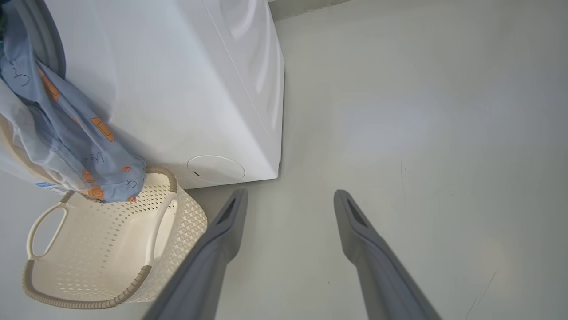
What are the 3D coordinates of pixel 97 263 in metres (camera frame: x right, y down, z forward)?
(-0.398, 0.219, 0.447)

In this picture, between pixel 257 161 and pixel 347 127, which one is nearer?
pixel 257 161

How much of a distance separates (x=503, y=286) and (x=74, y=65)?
61.8cm

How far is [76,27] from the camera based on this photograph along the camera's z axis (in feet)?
0.70

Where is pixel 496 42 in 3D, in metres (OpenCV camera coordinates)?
(0.509, -0.284, 0.496)

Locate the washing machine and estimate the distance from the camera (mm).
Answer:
(177, 89), 260 mm

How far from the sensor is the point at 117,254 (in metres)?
0.48

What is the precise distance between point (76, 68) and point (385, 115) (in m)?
0.52

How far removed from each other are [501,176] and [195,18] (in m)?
0.49

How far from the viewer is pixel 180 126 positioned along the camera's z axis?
1.035ft

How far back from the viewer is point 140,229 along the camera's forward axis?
49.9cm

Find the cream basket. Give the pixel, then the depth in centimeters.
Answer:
(177, 222), 34.0 centimeters

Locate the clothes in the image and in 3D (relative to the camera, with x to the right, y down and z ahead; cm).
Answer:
[67, 147], at (-31.4, -1.9, 30.2)

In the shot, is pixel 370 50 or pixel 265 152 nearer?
pixel 265 152

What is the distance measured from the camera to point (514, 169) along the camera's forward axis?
0.35m

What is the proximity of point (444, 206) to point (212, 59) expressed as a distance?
402 millimetres

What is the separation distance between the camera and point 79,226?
1.416 ft

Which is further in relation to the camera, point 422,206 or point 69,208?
point 69,208

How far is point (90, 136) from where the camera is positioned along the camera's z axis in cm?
29.6

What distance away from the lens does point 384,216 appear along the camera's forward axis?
367 mm
